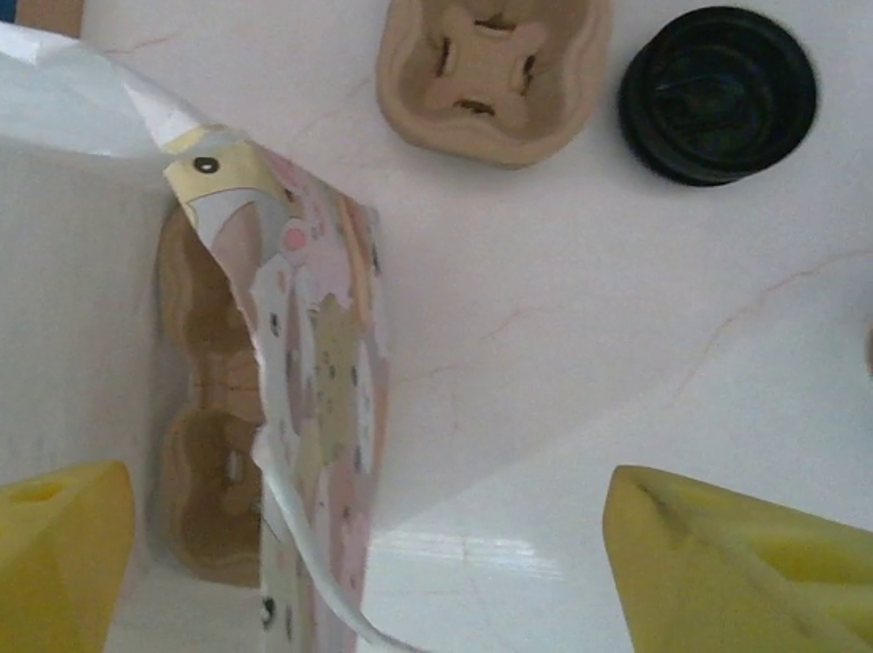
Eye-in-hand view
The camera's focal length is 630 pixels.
Operator: the black-lidded coffee at <717, 92>, width
I need it in mm. Leave out the unit.
Robot: 95
